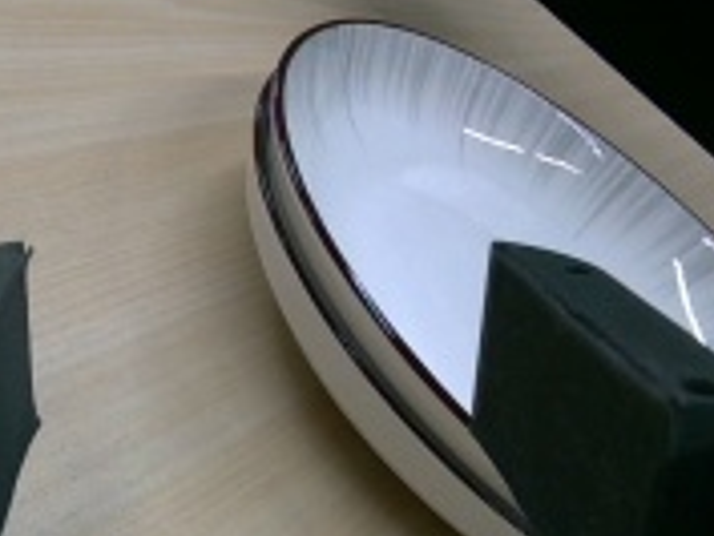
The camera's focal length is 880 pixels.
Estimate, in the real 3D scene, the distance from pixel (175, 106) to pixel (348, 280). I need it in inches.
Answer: 4
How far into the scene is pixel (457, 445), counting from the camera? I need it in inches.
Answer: 6
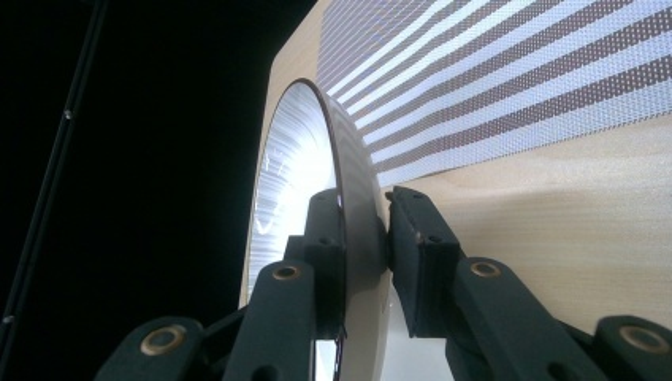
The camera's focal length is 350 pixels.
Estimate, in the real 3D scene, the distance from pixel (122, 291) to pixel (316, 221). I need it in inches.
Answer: 50
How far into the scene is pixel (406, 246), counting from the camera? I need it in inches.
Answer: 3
